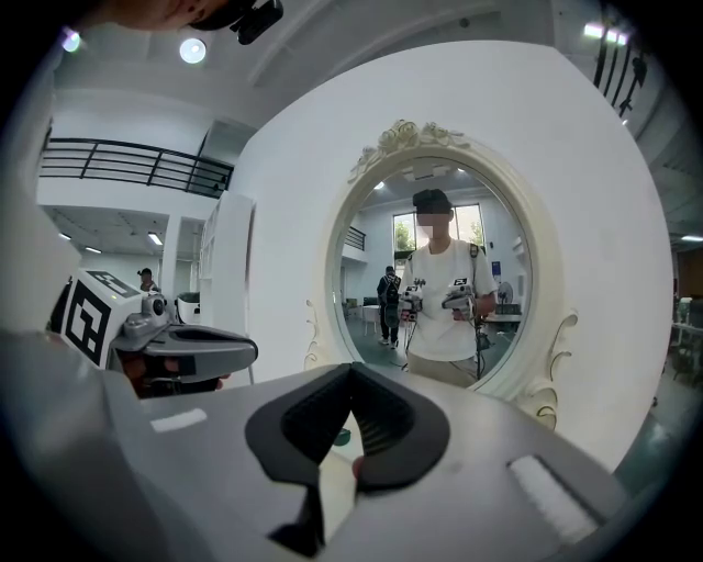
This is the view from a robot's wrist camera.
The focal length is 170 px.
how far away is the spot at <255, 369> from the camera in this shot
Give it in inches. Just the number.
41.1
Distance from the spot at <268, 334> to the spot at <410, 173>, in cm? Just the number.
94.1
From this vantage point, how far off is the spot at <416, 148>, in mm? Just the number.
302
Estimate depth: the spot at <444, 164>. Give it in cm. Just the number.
29.6
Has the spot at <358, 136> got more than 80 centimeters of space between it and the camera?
No.
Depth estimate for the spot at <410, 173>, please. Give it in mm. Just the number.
347
